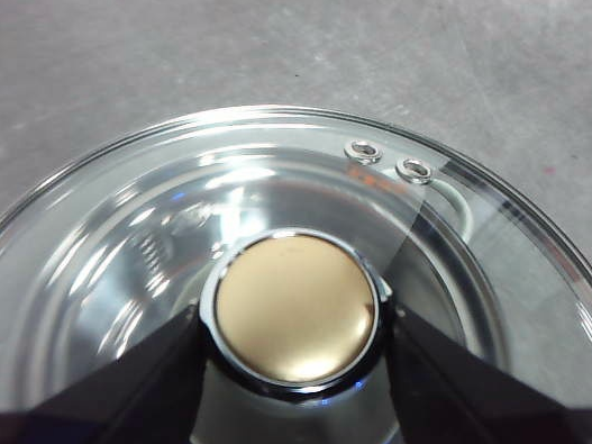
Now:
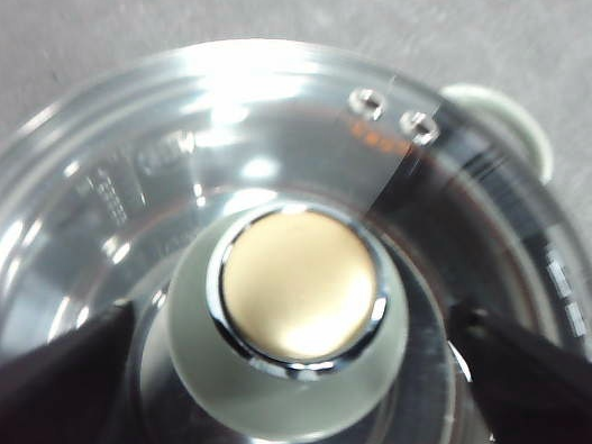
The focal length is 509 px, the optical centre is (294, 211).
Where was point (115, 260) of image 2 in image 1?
[154, 291]
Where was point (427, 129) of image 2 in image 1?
moved
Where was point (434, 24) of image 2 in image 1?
[401, 116]
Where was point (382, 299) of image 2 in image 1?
moved
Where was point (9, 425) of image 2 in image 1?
on the gripper
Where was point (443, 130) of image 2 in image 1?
moved
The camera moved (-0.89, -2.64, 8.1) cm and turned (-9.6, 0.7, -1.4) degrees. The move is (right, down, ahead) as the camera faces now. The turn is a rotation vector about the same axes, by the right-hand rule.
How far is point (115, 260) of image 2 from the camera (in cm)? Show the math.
Same point in image 1: (154, 291)
Lens distortion: small
With the camera's turn undone = (154, 291) rotated by (9.6, -0.7, 1.4) degrees = (148, 202)
Disparity in y = 202 - 260 = -58 px
Pixels from centre = 202 - 211 = -9 px
Depth = (focal length * move down - pixels from centre * move ahead) / disparity = (509 * (-2.64) - (-9) * 8.1) / (-58) = (-1343.76 - (-72.9)) / (-58) = -1270.86 / (-58) = 21.9 cm
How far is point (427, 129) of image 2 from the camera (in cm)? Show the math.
Same point in image 1: it moved, so can't triangulate
Depth ~ 22.4 cm
